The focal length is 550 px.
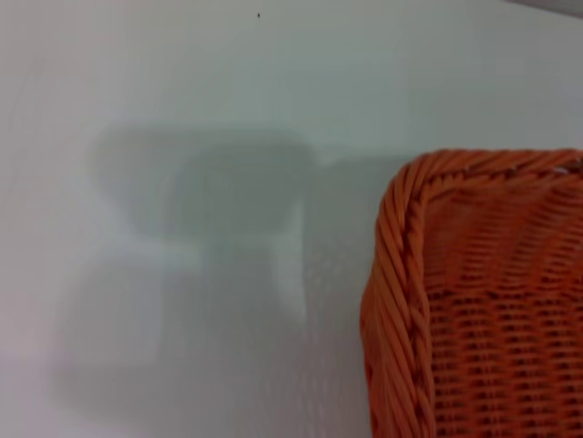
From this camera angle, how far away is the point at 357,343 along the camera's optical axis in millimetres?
252

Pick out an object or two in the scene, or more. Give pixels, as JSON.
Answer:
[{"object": "basket", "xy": [401, 301]}]

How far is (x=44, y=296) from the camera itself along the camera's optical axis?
224 mm

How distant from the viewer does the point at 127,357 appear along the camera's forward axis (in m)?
0.23

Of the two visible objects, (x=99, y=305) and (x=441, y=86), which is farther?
(x=441, y=86)

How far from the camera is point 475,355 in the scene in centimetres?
26.2

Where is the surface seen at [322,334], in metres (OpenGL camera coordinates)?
(0.017, -0.051, -0.249)

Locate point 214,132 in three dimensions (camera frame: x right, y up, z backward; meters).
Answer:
(-0.034, 0.043, -0.266)

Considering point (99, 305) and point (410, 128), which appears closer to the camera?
point (99, 305)

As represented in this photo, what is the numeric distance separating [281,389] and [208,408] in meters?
0.03

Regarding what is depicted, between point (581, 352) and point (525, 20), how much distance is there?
198 mm

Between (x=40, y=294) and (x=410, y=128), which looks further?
(x=410, y=128)

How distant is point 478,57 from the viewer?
0.32m

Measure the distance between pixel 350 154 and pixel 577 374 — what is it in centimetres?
15.3

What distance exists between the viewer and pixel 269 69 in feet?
0.94

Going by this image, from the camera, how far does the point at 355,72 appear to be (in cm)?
29.8

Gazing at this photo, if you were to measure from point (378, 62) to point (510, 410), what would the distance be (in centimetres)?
18.7

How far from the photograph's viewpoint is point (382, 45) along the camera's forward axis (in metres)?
0.31
